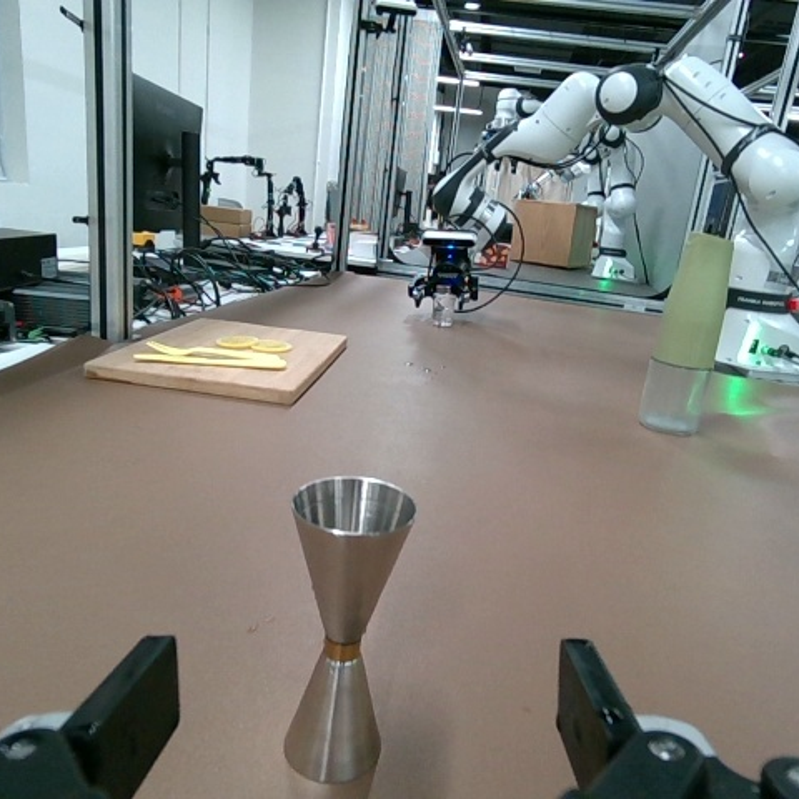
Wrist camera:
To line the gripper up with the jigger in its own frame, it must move 0.088 m down.
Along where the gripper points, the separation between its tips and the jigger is 0.093 m.
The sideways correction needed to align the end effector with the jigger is 0.026 m left.
